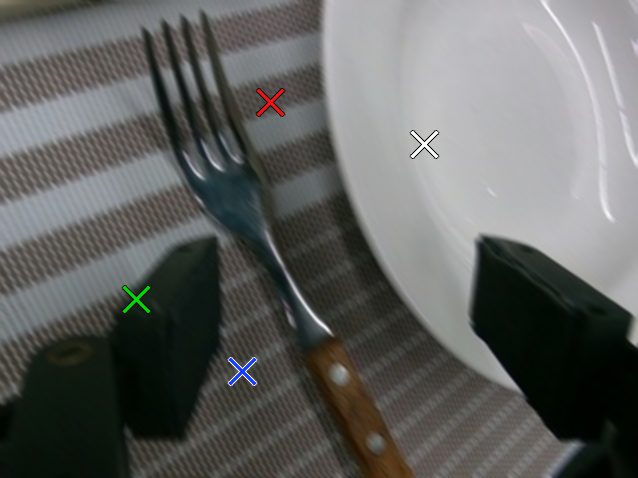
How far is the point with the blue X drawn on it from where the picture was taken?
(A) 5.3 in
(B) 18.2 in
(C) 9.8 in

A

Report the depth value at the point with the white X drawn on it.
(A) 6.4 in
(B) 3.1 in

A

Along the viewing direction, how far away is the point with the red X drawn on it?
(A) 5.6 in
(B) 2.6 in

A

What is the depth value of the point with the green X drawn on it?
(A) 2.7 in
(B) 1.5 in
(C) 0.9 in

A

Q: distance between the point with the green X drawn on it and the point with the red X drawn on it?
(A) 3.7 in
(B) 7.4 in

A

